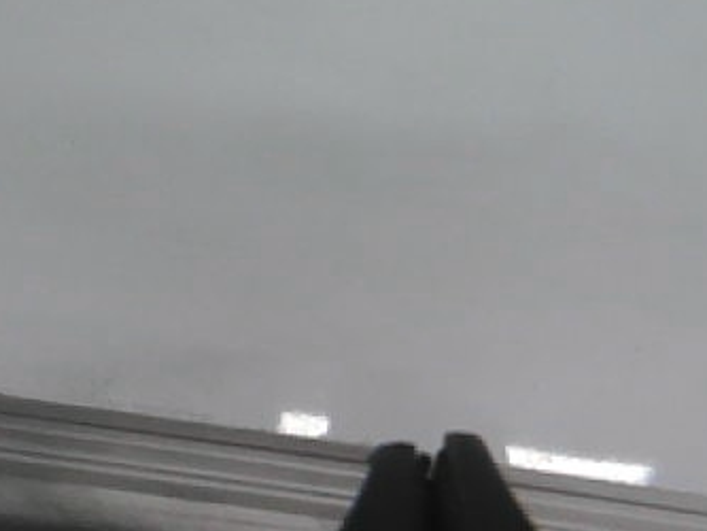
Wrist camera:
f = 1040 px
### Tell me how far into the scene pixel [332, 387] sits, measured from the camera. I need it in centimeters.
Close to 17.3 cm.

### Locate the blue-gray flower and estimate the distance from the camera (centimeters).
No blue-gray flower in view, so I can't say.

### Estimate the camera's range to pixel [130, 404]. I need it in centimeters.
17.4 cm, roughly.

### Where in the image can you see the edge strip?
[73, 453]

